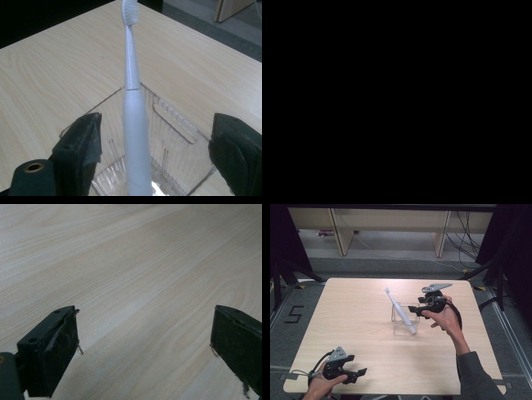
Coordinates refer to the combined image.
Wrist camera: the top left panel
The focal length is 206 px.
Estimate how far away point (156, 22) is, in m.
0.476
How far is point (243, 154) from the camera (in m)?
0.073
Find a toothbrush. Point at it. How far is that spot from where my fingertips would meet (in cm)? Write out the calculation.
Where the fingertips would meet: pixel (153, 125), depth ≈ 11.2 cm
Toothbrush: pixel (134, 156), depth ≈ 18.9 cm
Forward = object depth − fingertip depth = 18.9 − 11.2 = 7.7 cm
Right of the fingertips ≈ -1.2 cm
Down from the fingertips ≈ 3.3 cm
Total distance = √(forward² + right² + down²) = √(7.7² + (-1.2)² + 3.3²) = 8.5 cm
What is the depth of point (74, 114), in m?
0.326
